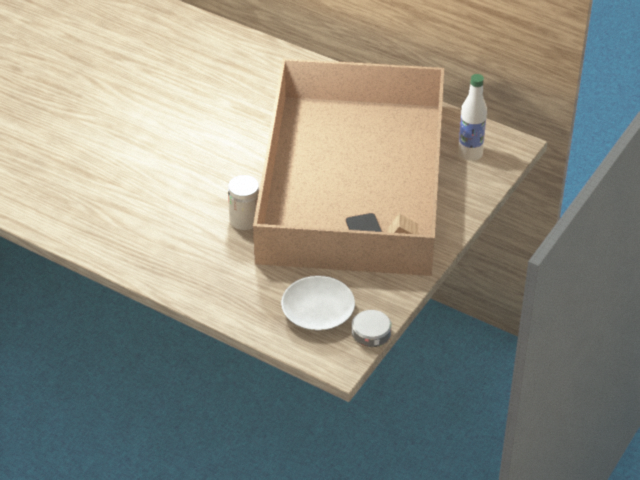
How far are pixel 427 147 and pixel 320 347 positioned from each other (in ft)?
2.295

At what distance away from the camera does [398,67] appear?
3884 millimetres

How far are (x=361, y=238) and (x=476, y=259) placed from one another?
3.428 ft

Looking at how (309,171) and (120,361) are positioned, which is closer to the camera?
(309,171)

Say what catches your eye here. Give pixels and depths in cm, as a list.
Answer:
- bottle (473,121): 373.2 cm
- can (371,328): 337.7 cm

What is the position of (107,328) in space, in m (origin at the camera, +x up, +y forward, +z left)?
(-0.257, 4.584, 0.617)

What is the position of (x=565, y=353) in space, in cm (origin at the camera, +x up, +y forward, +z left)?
(-22.9, 317.8, -49.4)

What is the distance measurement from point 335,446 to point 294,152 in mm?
898

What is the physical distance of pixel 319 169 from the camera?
3.788m

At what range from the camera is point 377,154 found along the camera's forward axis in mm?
3828

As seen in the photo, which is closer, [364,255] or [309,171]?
[364,255]

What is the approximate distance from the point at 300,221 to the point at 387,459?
2.931 feet

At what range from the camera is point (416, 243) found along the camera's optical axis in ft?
11.390

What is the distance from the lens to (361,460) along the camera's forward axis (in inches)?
167.09

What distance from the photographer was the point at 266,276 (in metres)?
3.536

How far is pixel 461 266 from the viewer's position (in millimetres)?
4512

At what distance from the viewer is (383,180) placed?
376.1 centimetres

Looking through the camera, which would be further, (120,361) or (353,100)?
(120,361)
